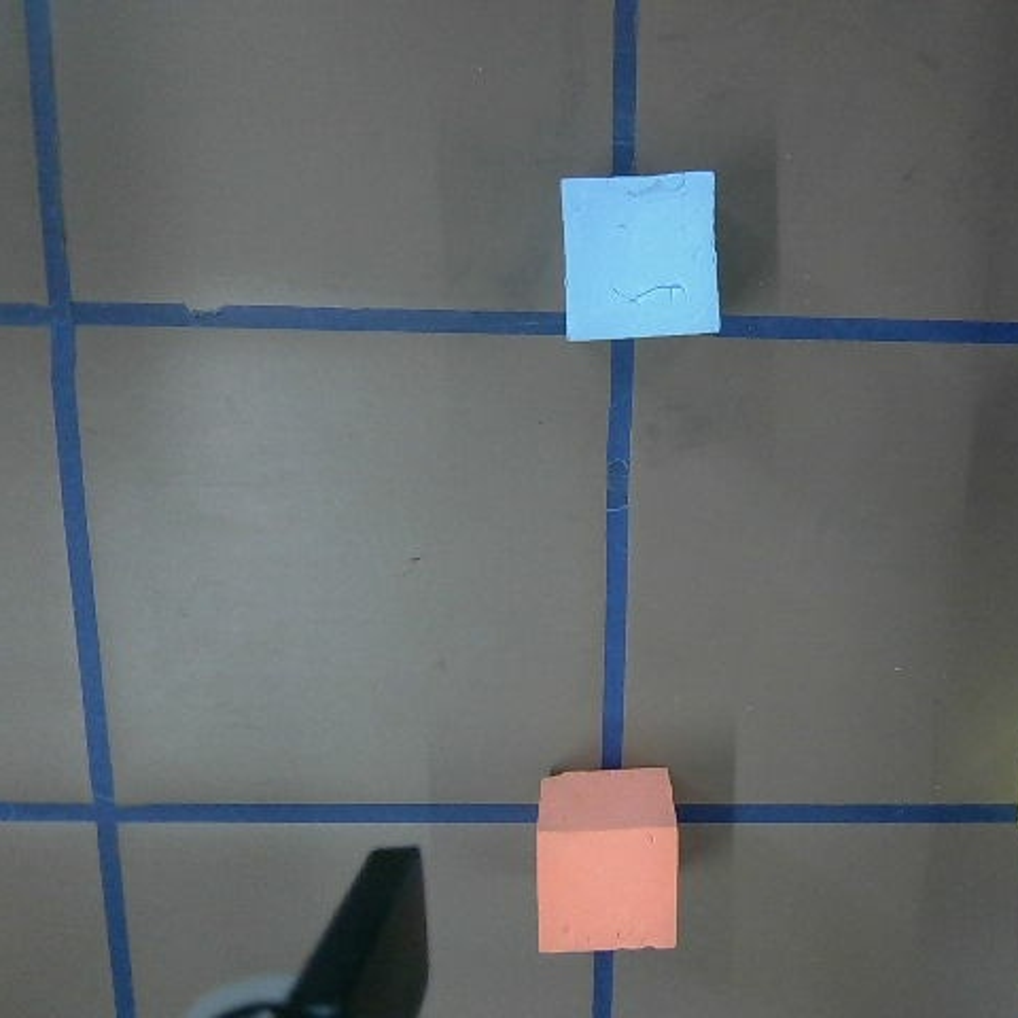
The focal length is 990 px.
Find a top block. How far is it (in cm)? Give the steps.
Pixel: (637, 232)
Edge pixels: (637, 177), (644, 335)
Size in pixels = sqrt((644 - 637)^2 + (335 - 177)^2) = 158 px
True size: about 5.9 cm
Depth = focal length * true size / size in pixels = 990 * 5.9 / 158 = 37.0 cm
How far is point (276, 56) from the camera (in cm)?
41.0
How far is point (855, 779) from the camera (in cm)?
49.2
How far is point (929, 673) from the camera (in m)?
0.481
